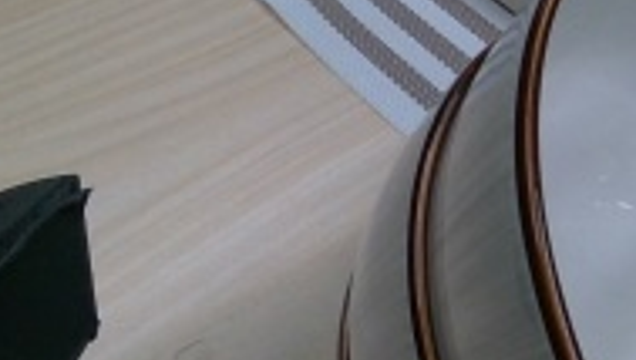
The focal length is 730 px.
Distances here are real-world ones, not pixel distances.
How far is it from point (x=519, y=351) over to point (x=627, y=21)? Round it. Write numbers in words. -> Eight centimetres
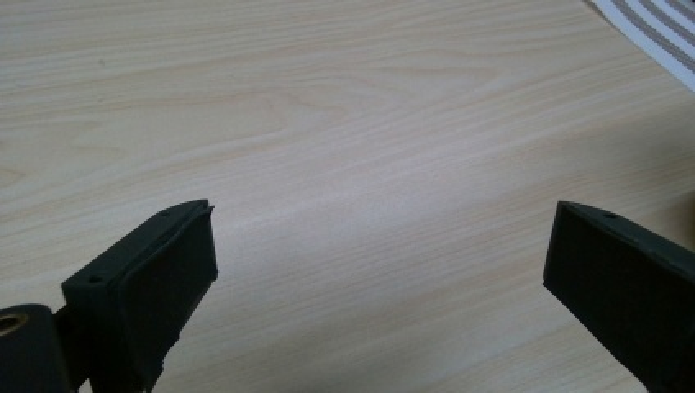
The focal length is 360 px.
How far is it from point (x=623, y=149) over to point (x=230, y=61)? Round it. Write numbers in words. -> Twenty-one centimetres
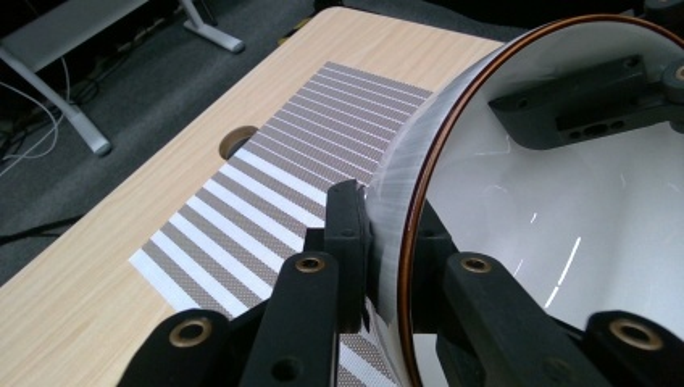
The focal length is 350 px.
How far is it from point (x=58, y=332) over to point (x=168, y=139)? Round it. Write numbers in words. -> One hundred twenty-eight centimetres
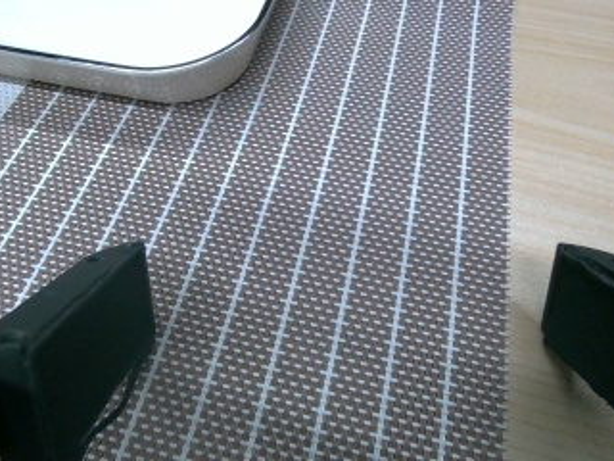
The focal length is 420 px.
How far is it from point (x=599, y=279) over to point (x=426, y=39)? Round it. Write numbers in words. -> Ten centimetres
